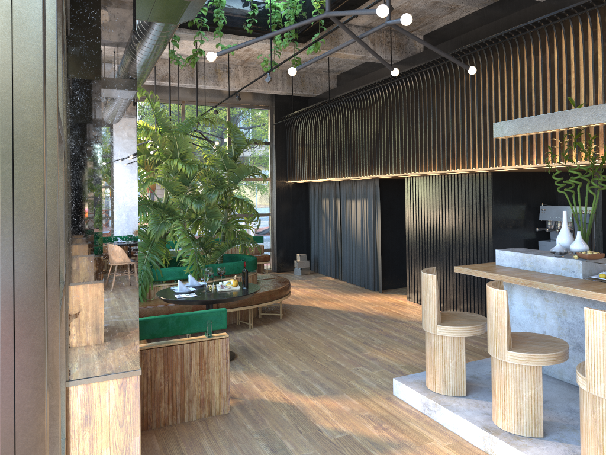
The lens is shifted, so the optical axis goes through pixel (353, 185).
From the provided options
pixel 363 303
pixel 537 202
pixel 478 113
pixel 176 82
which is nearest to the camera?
pixel 478 113

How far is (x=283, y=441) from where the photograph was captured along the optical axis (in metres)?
3.80

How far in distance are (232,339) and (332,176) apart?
420 centimetres

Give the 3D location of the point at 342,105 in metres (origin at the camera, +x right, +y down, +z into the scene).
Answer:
(-0.20, -1.44, 9.54)

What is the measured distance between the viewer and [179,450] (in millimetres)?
3696

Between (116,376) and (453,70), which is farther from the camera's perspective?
(453,70)

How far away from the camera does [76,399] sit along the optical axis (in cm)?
292

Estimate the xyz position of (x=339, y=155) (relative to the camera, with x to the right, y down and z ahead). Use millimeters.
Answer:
(-255, -552, 9715)

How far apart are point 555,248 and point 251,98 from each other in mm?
8669

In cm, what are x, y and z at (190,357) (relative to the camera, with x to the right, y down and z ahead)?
(-129, 137, 419)

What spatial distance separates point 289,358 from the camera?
18.8 ft

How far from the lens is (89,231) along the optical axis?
2.97 meters

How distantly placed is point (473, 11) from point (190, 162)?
4649 millimetres

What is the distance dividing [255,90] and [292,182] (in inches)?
88.0

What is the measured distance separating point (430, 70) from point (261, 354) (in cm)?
421

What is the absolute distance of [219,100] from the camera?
11.5 metres

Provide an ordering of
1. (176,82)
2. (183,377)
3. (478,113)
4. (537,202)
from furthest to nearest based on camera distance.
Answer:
(176,82)
(537,202)
(478,113)
(183,377)

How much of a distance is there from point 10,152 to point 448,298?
7.11 m

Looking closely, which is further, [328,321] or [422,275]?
[328,321]

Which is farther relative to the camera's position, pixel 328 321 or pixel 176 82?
pixel 176 82

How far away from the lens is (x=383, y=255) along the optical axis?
960 centimetres

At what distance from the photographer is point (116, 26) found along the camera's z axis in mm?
3053

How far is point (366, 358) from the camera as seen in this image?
18.6 ft
